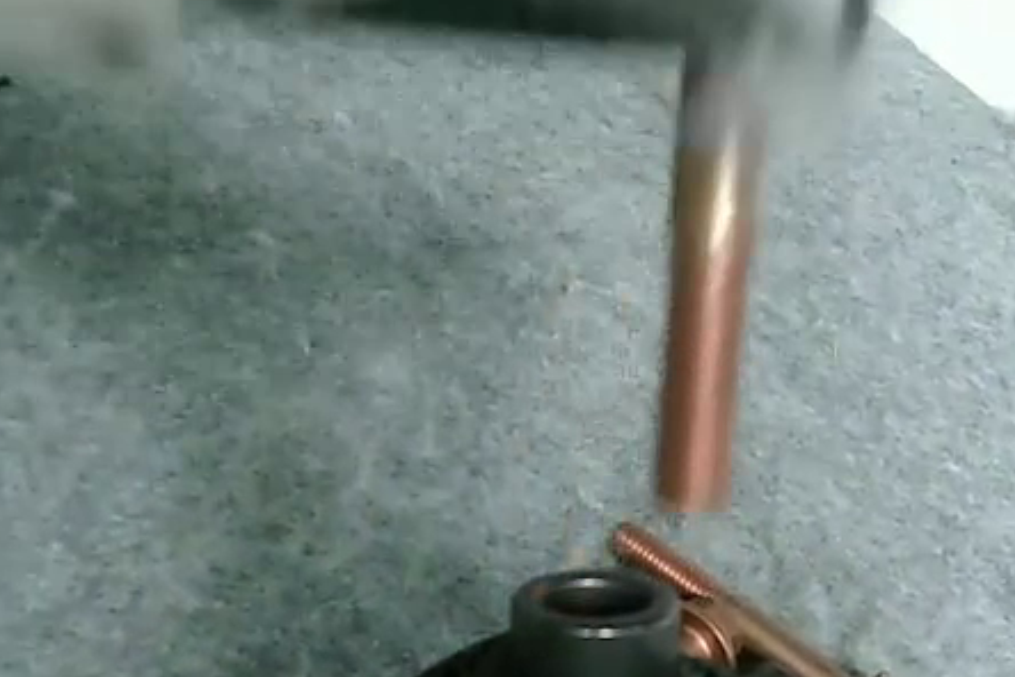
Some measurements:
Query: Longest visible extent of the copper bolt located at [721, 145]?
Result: 4.4 cm.
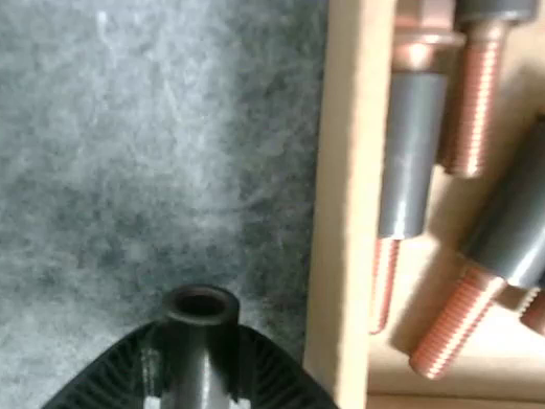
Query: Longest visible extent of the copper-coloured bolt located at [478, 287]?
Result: 3.2 cm.
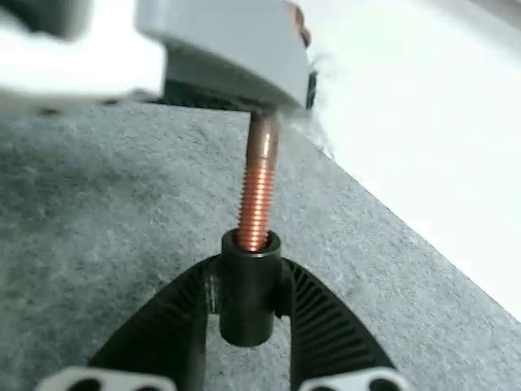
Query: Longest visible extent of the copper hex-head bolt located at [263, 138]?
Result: 4.0 cm.
